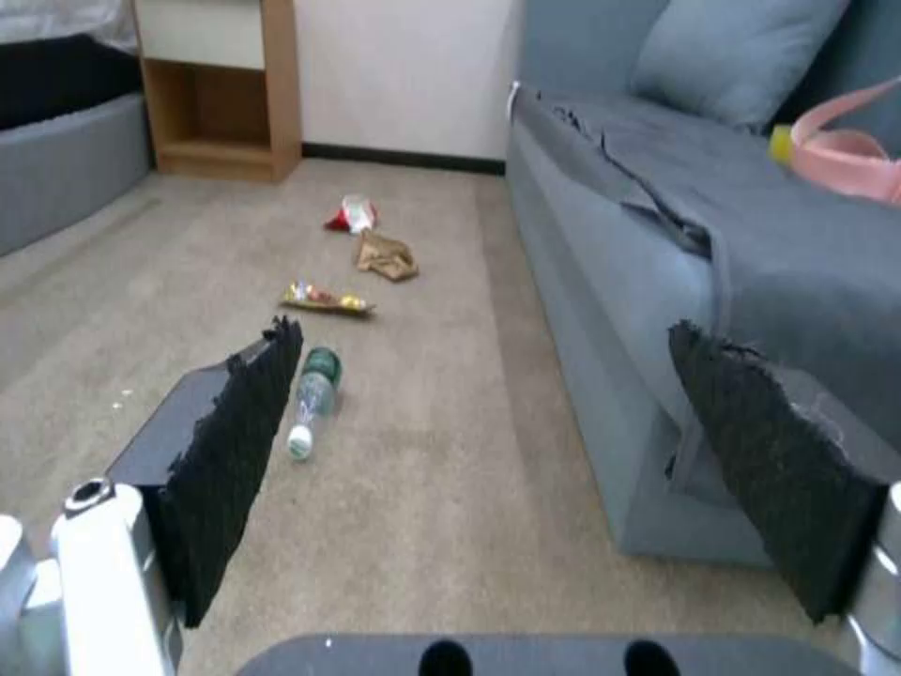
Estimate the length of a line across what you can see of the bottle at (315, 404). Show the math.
Actual span: about 5.2 cm
Opposite edges: (296, 400), (331, 408)
Span in pixels = sqrt((331 - 296)^2 + (408 - 400)^2) = 36 px
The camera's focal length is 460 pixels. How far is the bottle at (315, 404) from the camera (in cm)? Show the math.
Depth = focal length * actual span / span in pixels = 460 * 5.2 / 36 = 66.4 cm
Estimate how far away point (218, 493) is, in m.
0.076
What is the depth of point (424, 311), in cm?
98.7
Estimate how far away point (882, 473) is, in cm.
7.2
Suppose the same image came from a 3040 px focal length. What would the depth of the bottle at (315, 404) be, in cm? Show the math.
Depth = focal length * actual span / span in pixels = 3040 * 5.2 / 36 = 439.1 cm
